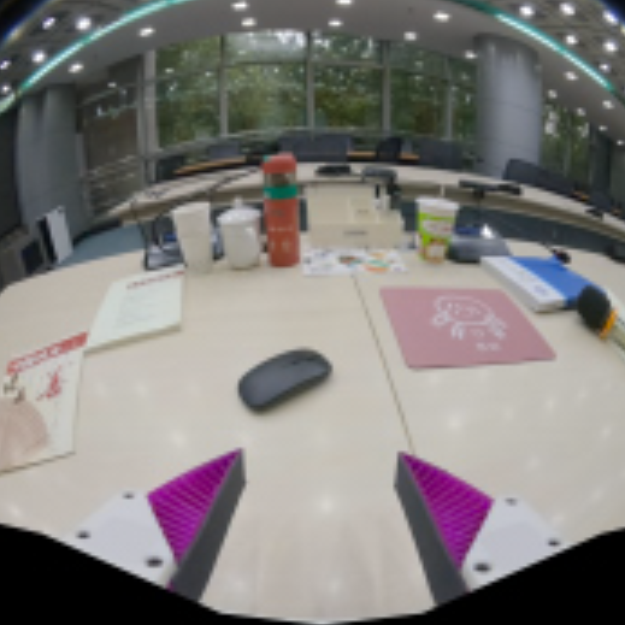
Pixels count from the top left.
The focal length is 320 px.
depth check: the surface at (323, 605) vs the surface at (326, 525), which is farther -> surface at (326, 525)
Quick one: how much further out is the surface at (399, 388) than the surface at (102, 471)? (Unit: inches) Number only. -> 4.1
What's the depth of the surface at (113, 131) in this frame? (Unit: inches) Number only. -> 149.1
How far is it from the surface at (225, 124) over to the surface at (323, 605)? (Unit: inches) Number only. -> 217.0
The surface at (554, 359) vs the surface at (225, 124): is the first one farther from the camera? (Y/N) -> N
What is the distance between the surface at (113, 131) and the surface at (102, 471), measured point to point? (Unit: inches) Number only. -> 226.0
